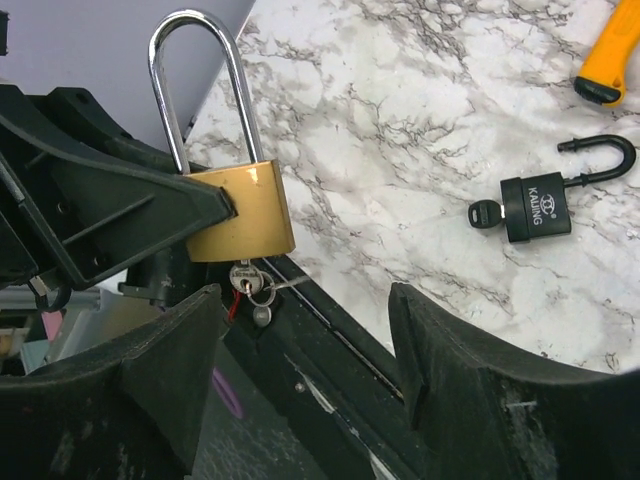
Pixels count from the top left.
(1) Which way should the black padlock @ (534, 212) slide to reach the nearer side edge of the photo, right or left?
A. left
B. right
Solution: B
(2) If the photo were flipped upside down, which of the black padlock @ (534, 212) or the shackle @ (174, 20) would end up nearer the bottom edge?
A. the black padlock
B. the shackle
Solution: B
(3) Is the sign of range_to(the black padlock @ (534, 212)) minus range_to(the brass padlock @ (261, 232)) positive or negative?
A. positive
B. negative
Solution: A
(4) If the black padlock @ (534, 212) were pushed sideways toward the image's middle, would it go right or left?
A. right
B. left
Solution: B
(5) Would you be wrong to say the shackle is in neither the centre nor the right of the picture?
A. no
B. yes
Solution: A
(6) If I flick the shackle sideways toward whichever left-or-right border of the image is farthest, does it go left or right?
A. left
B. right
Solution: B
